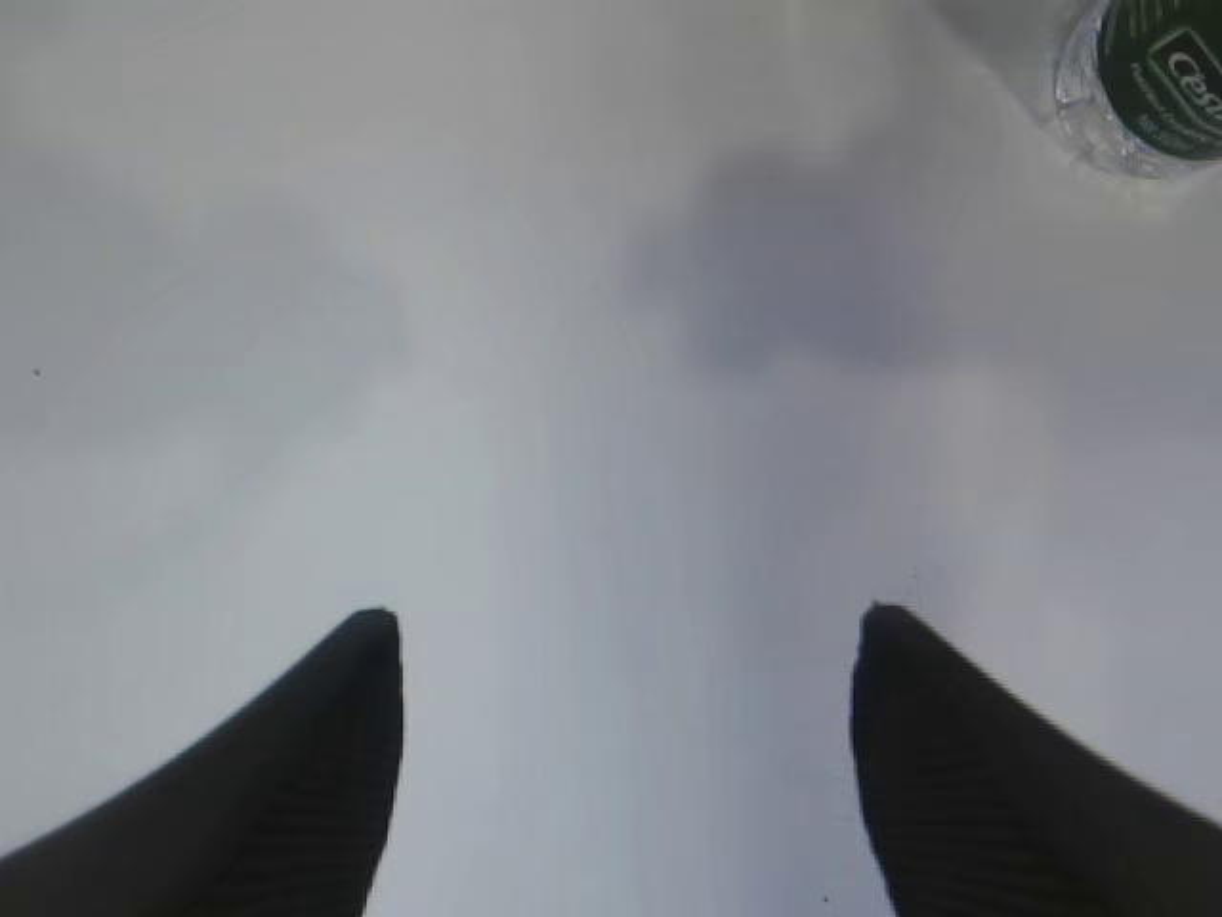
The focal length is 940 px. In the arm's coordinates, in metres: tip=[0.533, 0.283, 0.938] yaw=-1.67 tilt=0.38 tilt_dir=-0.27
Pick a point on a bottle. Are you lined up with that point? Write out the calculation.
Bottle: pixel (1138, 71)
Spot straight below the gripper: (584, 537)
Error right in the picture ≈ 0.144 m
Error up in the picture ≈ 0.128 m
Picture right, in the arm's axes = (cos(yaw), sin(yaw)) = (cos(-1.67), sin(-1.67)) = (-0.099, -0.995)
Picture up, in the arm's axes = (-sin(yaw), cos(yaw)) = (0.995, -0.099)
Move = error right · picture right + error up · picture up = 0.144 · (-0.099, -0.995) + 0.128 · (0.995, -0.099) = (0.113, -0.156) m
Goal = tip + move = (0.533, 0.283) + (0.113, -0.156) = (0.646, 0.127) m
Distance to move = √(0.113² + (-0.156)²) = 0.193 m
Lined up (within 0.02 m)? 0.193 ≥ 0.02, so no
